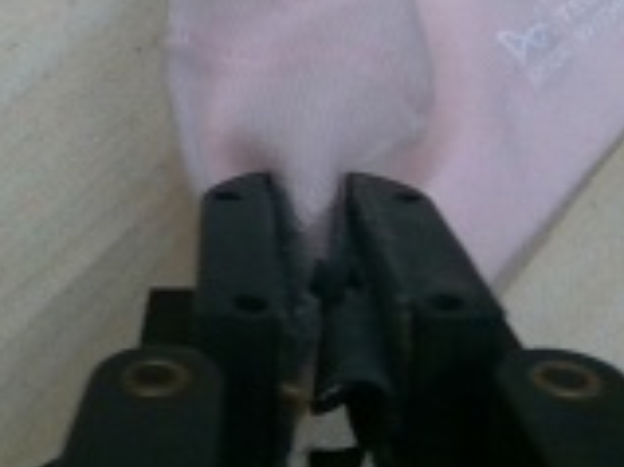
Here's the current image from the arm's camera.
When you look at this picture and think about how far things are from the camera, which would you say is nearer, point 523,123 or point 406,190? Of point 523,123 and point 406,190, the camera is closer to point 406,190.
When you look at this picture and think about how far things are from the camera, which would you say is nearer, point 280,304 or point 614,135? Of point 280,304 and point 614,135, the camera is closer to point 280,304.
When you look at this picture and think about how far things are from the camera, which would you say is nearer, point 531,465 or point 386,119? Of point 531,465 and point 386,119, the camera is closer to point 531,465.
is point 276,429 closer than 0.041 metres to the camera No.
What distance is there between point 523,123 and point 280,304 (m)? The Euclidean distance from point 523,123 to point 280,304 measures 0.062 metres.
